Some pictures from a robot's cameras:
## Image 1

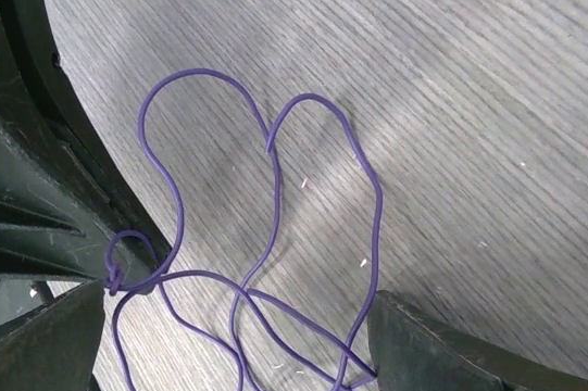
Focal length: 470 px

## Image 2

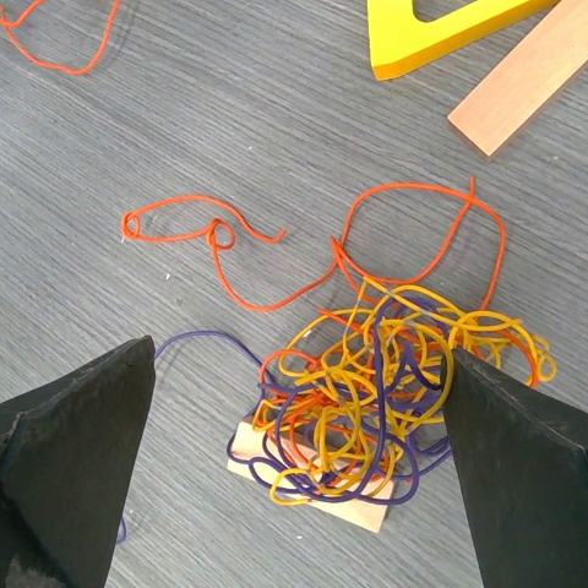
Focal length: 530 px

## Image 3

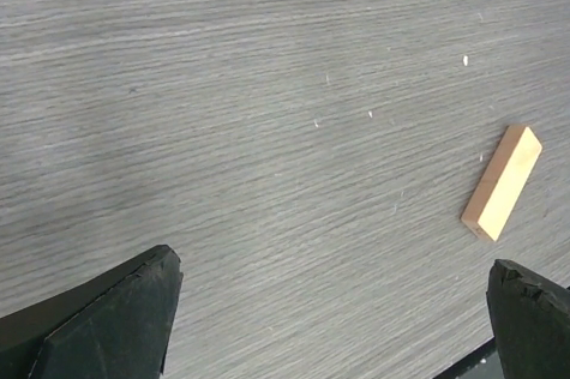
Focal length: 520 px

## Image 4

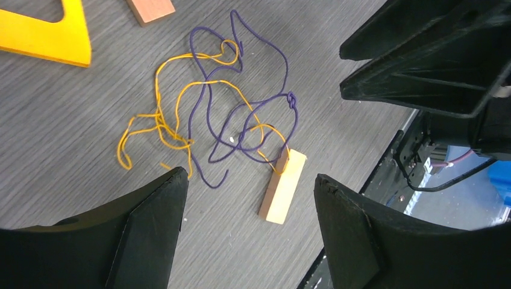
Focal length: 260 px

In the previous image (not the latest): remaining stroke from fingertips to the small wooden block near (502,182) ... 5.4 inches
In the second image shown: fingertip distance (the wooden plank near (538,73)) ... 6.3 inches
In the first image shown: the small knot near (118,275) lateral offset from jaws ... 1.6 inches left
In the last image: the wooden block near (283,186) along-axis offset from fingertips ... 2.1 inches
